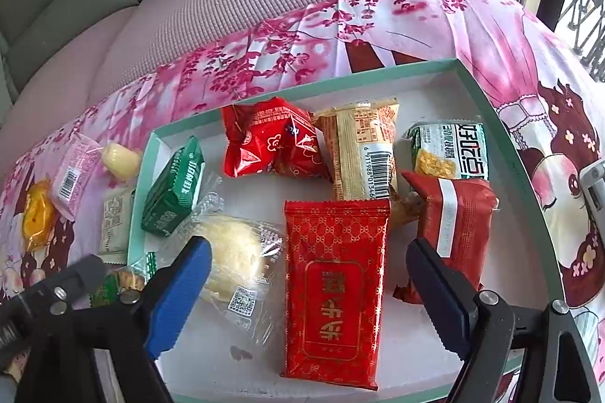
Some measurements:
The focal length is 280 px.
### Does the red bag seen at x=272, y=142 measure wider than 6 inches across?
no

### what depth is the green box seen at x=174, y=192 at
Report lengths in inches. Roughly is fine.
7 inches

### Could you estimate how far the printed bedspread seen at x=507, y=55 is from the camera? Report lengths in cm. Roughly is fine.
23 centimeters

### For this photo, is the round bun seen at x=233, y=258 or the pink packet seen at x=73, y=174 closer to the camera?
the round bun

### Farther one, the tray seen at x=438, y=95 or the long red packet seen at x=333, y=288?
the tray

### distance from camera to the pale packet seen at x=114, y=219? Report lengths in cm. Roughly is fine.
21 centimeters

